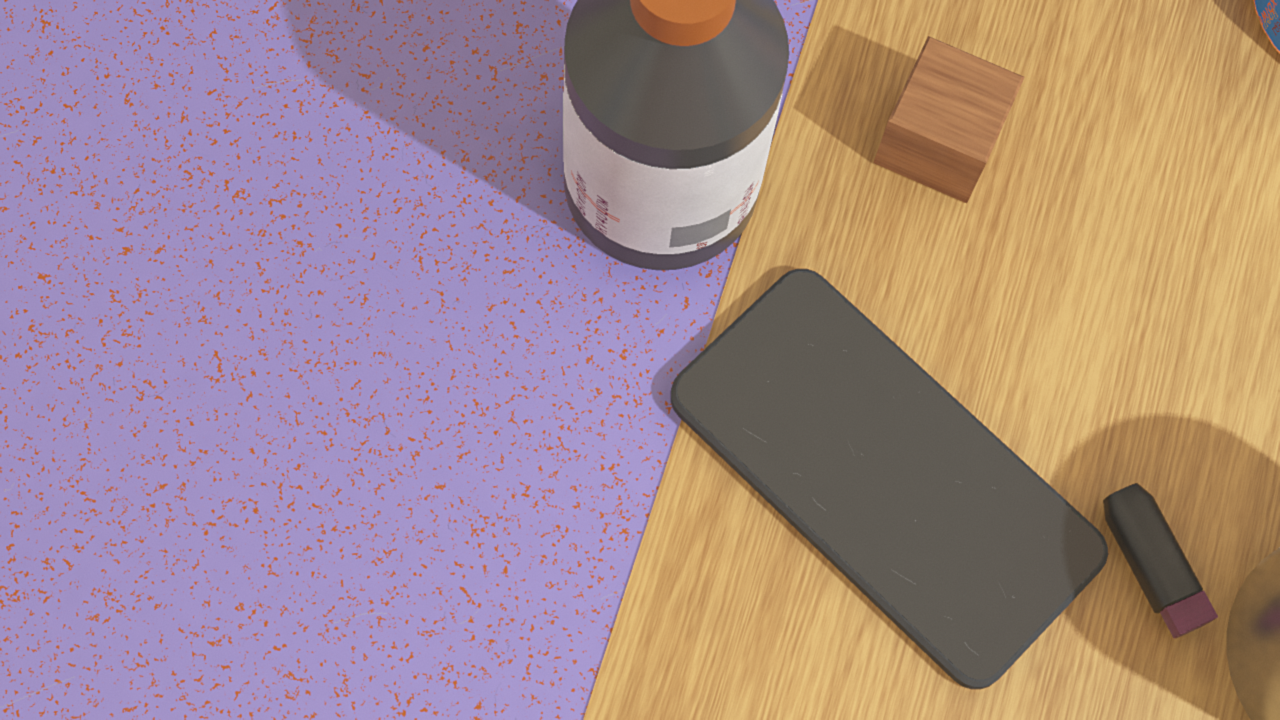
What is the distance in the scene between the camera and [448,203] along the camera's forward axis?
0.68 m

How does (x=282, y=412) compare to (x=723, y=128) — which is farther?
(x=282, y=412)

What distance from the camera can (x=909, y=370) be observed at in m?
0.66

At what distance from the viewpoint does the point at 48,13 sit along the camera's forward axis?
0.70 metres

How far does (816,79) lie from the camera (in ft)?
2.30

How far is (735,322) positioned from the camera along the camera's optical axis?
661 millimetres

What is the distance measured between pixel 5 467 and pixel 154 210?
0.10m

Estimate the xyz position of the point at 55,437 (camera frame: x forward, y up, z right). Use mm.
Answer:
(648, -25, -190)

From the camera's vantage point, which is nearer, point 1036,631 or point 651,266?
point 1036,631

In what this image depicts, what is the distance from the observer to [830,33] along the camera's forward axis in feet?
2.32

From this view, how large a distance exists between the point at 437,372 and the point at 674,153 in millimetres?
125

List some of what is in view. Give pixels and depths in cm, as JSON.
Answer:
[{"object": "plug", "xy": [1157, 560], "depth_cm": 63.2}]

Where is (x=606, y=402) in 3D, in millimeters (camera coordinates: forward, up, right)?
(659, -14, -11)

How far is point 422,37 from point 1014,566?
273mm

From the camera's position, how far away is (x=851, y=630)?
2.088ft

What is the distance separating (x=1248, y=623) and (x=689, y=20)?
0.846 ft

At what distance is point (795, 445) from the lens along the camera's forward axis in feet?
2.12

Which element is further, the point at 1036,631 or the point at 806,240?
the point at 806,240
